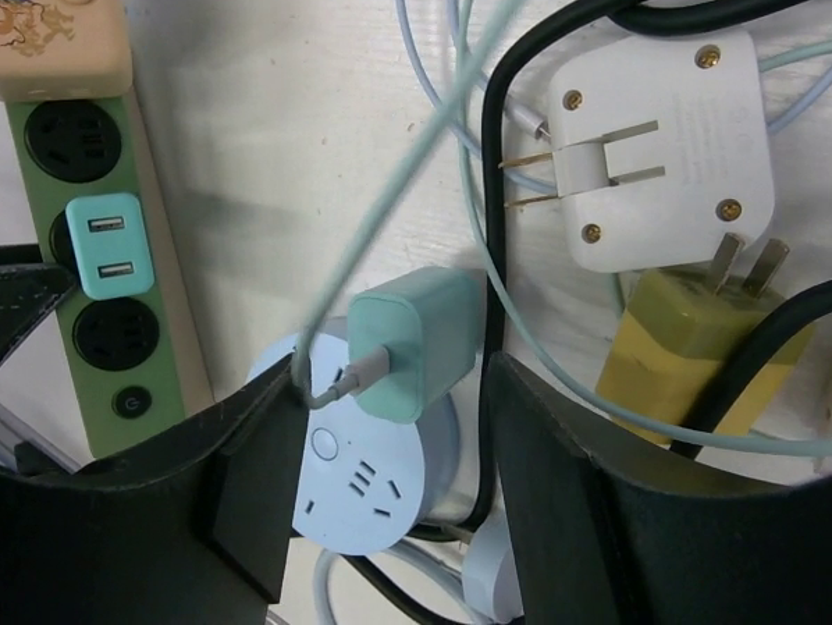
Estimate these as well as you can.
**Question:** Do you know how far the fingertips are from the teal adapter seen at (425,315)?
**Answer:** roughly 2.3cm

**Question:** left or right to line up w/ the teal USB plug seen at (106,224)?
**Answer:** left

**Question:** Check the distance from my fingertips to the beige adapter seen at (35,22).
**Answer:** roughly 17.7cm

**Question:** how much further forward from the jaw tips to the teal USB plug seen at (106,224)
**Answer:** roughly 8.6cm

